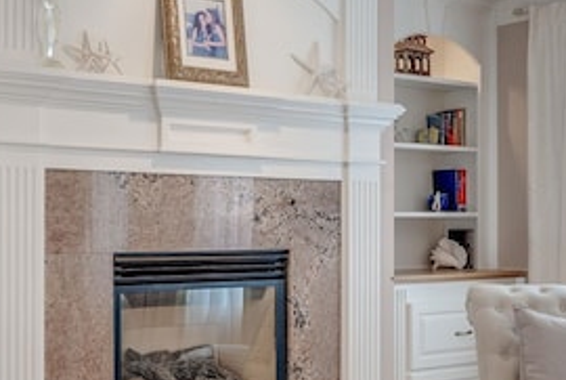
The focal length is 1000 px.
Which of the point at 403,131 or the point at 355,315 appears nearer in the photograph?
the point at 355,315

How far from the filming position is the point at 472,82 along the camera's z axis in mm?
5745

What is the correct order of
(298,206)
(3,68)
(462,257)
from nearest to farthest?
(3,68) < (298,206) < (462,257)

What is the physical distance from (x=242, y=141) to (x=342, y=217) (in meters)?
0.68

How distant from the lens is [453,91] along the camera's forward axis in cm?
583

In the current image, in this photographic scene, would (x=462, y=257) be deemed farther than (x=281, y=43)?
Yes

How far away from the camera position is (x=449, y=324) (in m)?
5.20

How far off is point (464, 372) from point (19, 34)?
2913 millimetres

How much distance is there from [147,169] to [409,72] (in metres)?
1.97

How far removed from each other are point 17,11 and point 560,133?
2.92 metres

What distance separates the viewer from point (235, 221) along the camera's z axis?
430 cm

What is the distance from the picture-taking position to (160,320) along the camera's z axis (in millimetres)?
4186

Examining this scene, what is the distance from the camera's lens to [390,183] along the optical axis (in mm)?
4925

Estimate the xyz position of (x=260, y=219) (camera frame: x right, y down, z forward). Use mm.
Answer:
(-98, 131, 4391)

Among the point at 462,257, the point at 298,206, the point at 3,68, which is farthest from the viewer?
the point at 462,257

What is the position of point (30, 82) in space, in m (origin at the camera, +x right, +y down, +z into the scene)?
(-0.93, -0.39, 3.68)

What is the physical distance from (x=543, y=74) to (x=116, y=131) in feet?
8.35

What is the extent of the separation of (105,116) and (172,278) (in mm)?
729

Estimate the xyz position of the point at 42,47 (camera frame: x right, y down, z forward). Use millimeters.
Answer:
(-920, -544, 3827)

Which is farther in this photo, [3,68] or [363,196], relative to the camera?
[363,196]

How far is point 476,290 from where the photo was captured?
13.8ft

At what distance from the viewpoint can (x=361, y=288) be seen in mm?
4728

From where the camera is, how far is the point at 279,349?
14.7 feet
